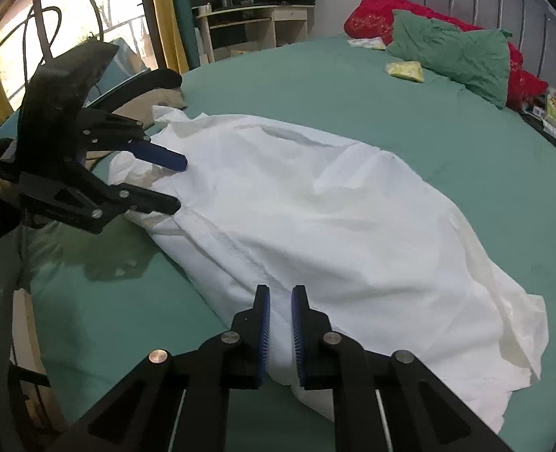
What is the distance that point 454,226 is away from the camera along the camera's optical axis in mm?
143

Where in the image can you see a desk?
(252,21)

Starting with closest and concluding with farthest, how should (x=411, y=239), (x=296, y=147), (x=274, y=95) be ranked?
(x=411, y=239), (x=296, y=147), (x=274, y=95)

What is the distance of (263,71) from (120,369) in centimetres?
65.9

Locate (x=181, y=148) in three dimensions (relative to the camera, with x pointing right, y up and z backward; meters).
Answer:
(-0.118, 0.096, -0.259)

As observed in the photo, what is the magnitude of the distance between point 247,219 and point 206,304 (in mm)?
72

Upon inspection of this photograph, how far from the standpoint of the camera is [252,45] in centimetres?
147.4

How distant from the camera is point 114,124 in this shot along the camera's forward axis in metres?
0.167

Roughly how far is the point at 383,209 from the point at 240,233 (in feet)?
0.332

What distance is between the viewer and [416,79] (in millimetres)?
481

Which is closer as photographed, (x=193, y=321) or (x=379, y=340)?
(x=379, y=340)

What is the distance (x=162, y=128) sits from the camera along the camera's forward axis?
1.128 ft

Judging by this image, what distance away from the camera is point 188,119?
1.054 feet

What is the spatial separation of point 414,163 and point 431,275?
0.195 m

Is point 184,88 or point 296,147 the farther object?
point 184,88

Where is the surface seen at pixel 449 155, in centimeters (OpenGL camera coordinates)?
(24.8, 10.6, -26.2)

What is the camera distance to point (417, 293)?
0.106m

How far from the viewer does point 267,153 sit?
0.222 m
